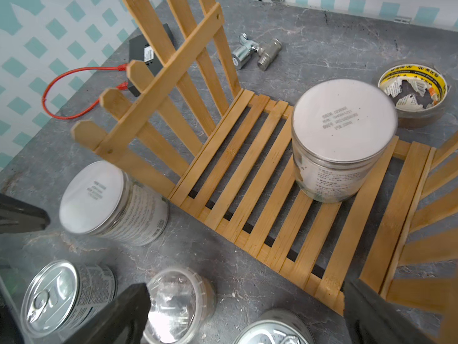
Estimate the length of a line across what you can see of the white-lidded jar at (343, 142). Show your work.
Actual size ≈ 8.4 cm
Edge pixels: (294, 109), (375, 164)
Size in pixels = √((375 - 294)² + (164 - 109)²) = 98 px
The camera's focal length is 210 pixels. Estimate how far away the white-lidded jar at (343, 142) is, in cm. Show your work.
Depth = focal length · actual size / size in pixels = 210 · 8.4 / 98 = 18.0 cm
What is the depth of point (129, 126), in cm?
21.2
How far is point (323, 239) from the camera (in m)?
0.246
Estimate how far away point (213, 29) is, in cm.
24.6
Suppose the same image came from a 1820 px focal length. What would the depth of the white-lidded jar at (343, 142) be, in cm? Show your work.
Depth = focal length · actual size / size in pixels = 1820 · 8.4 / 98 = 156.0 cm
